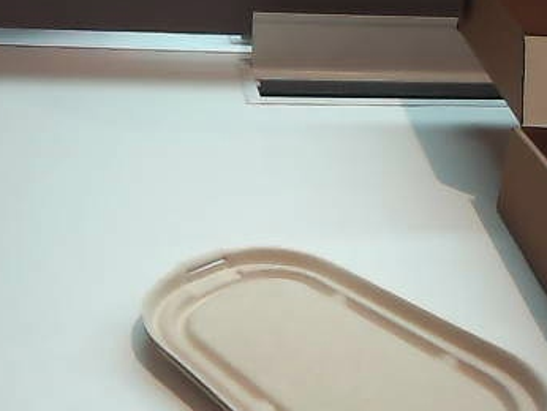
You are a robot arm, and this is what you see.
Estimate the depth separation of the low white rail at pixel (x=367, y=51) relative to the lid at pixel (x=350, y=391). Reply in plain English. -> Something like 17.2 inches.
How far away does pixel (x=410, y=207) sit from the point where this was shot? Reply in plain English. -> Close to 19.6 inches.
what depth is pixel (x=78, y=245) at
Reply in plain English. -> 16.8 inches.
is the camera less than 33 inches away from pixel (x=136, y=323) -> Yep.
